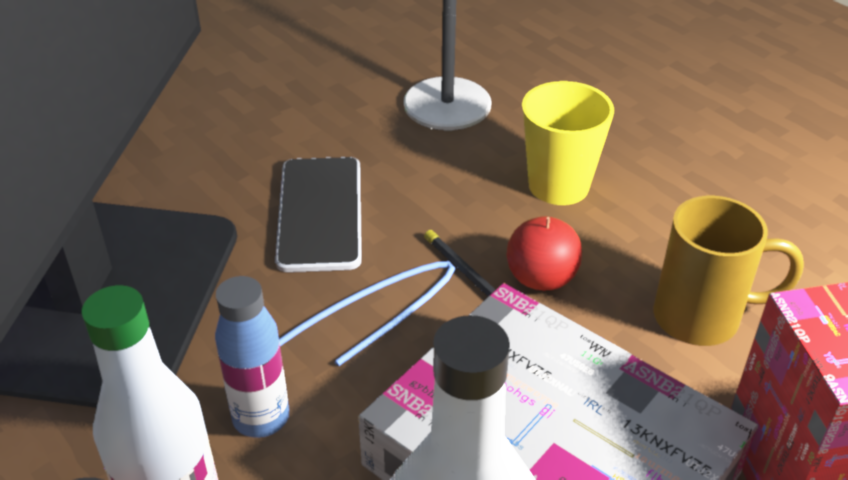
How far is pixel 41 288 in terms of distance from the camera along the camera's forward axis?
2.690 feet

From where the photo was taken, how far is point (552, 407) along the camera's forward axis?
668 millimetres

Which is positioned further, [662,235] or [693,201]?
[662,235]

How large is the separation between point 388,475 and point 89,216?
1.049 ft

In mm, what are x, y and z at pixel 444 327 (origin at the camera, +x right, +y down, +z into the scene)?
(8, 35, 393)

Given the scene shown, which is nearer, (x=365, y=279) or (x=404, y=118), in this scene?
(x=365, y=279)

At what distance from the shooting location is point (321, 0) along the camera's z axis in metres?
1.201

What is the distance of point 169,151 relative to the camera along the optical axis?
0.976 meters

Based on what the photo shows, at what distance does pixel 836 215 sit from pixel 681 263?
245 mm

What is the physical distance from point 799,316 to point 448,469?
0.297 m

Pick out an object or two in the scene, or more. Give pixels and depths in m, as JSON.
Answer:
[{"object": "phone", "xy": [319, 215], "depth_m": 0.891}]

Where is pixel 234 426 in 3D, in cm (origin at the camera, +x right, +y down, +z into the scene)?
(-14.0, 13.7, 72.7)

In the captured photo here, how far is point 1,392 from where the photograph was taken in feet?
2.442

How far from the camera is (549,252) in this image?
0.793m

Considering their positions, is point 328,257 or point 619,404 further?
point 328,257

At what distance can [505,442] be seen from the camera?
0.433 m

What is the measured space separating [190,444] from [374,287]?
299 mm

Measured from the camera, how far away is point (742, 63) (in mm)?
1096
